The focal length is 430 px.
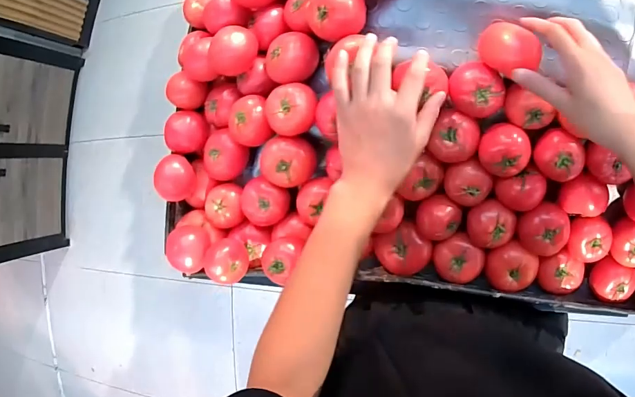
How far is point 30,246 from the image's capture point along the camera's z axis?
1.594 m

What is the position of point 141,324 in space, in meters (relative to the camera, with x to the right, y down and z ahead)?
(-0.824, 0.524, 1.760)

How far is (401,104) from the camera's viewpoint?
42.0 centimetres

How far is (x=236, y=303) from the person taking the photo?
157.3cm

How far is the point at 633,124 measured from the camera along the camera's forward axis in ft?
1.041

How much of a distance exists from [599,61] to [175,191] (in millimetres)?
561

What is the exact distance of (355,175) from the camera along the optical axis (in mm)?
446

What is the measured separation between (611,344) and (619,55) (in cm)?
135.7

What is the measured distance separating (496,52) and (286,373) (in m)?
0.411

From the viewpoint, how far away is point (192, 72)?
595 millimetres

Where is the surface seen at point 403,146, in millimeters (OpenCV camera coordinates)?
(87, -54, 432)

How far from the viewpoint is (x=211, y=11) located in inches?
21.66

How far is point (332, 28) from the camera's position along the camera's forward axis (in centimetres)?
46.5

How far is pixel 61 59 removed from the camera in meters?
1.647

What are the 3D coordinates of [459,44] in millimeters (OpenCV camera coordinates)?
(160, -193, 473)

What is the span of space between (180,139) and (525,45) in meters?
0.473

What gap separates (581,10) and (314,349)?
49.4 centimetres
